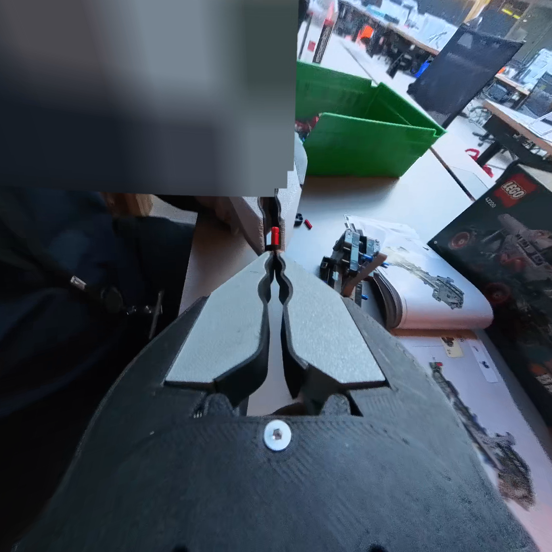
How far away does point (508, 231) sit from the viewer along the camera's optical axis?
0.921ft

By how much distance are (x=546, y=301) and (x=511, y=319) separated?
0.038 meters

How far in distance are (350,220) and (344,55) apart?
4.258 feet

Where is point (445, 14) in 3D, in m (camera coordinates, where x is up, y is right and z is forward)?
(5.194, 3.370, 4.605)

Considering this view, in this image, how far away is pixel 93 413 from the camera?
0.268 meters

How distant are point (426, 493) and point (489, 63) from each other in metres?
1.831

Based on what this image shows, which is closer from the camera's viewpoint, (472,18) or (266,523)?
(266,523)

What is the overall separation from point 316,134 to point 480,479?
1.242 feet

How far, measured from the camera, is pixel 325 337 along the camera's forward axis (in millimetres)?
78

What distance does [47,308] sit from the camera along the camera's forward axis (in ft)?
0.691

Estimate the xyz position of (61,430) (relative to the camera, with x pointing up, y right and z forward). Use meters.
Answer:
(-0.163, -0.226, 0.244)

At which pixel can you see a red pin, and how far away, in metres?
[275, 234], 0.149 metres

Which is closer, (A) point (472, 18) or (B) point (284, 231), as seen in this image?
(B) point (284, 231)

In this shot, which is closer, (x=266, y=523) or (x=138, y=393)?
(x=266, y=523)

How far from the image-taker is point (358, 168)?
1.410 ft

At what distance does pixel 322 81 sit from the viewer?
46.7 centimetres

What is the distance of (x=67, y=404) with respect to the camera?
9.39 inches

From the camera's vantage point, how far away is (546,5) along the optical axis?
14.725 feet
